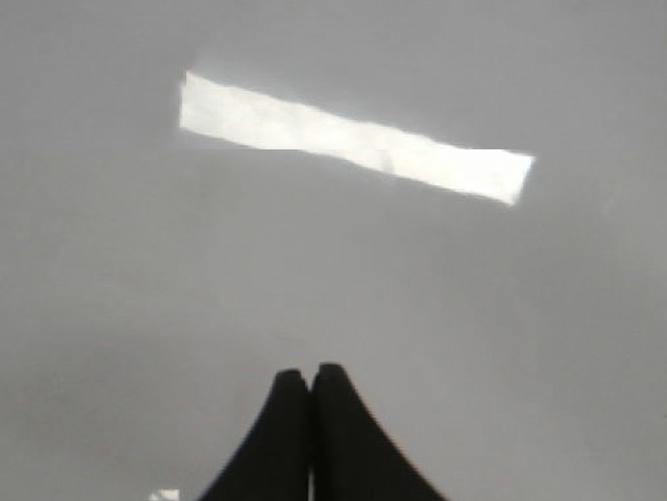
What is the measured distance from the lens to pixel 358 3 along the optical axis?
0.824 feet

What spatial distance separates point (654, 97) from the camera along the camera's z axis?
0.828ft

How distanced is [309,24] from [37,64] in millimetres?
98

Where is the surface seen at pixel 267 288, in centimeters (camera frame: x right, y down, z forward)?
(-2.2, 1.3, 21.4)

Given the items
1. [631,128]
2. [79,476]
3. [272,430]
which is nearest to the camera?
[272,430]

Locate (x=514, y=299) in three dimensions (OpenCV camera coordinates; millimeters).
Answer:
(61, 16, 221)

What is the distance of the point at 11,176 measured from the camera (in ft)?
0.67

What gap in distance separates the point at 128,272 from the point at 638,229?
0.17m

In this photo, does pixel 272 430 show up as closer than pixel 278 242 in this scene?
Yes

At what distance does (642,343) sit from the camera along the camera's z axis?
220 millimetres

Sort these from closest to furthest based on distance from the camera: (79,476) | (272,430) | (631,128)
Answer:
(272,430) → (79,476) → (631,128)

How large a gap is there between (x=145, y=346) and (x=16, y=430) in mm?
43

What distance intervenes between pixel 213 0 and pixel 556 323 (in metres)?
0.17

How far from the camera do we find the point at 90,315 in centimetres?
19.9

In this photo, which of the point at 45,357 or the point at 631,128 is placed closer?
the point at 45,357

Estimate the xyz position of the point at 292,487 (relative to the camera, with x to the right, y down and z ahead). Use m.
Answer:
(-0.005, 0.029, 0.081)

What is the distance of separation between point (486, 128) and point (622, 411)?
10.7 centimetres

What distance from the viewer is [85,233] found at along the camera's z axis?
0.671ft

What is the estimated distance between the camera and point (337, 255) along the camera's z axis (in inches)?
8.67

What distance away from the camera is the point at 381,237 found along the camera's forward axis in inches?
8.83

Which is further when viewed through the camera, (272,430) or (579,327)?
(579,327)

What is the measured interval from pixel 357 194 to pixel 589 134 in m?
0.09

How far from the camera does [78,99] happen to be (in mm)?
216
